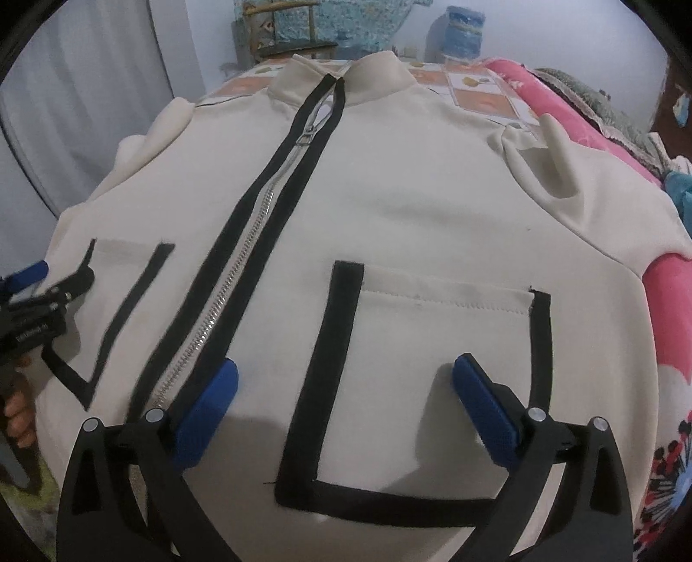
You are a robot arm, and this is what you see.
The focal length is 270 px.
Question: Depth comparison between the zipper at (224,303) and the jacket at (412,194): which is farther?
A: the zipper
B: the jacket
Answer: B

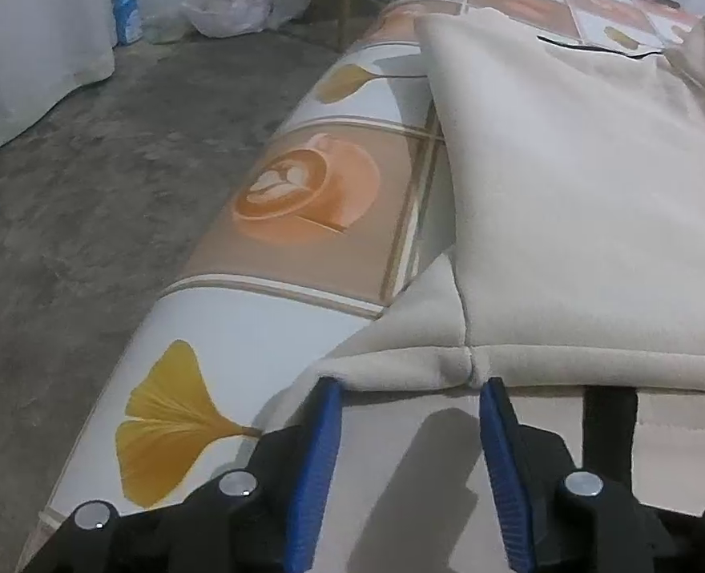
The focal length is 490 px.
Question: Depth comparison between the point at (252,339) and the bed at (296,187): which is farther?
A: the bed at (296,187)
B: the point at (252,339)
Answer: A

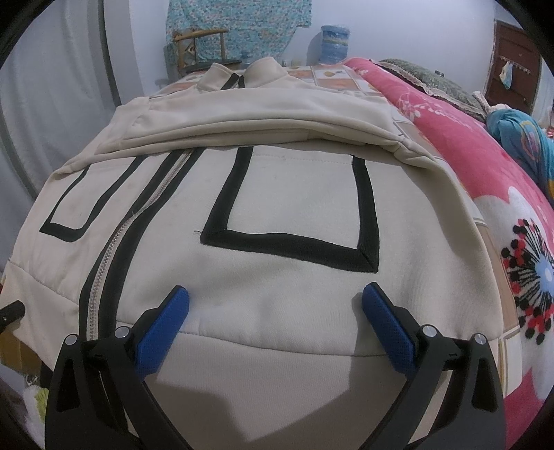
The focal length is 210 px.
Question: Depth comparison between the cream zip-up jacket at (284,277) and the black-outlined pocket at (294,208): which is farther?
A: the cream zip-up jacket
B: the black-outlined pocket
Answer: B

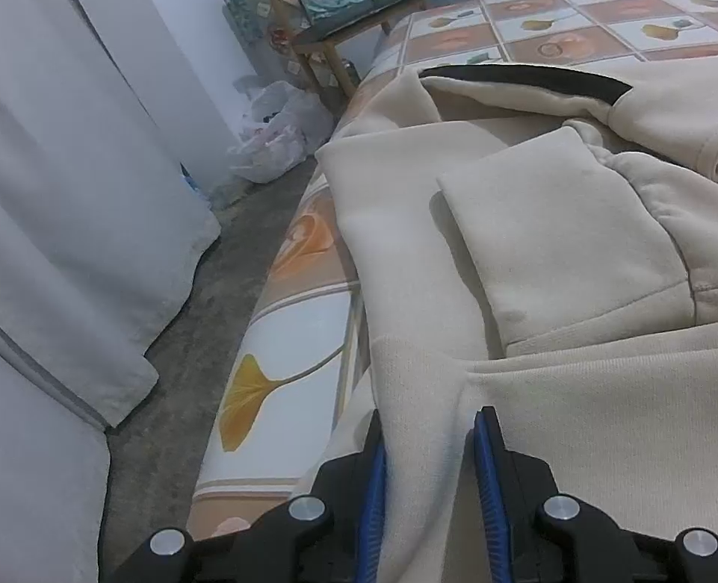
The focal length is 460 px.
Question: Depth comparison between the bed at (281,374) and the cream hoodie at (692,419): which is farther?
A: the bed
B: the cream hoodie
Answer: A

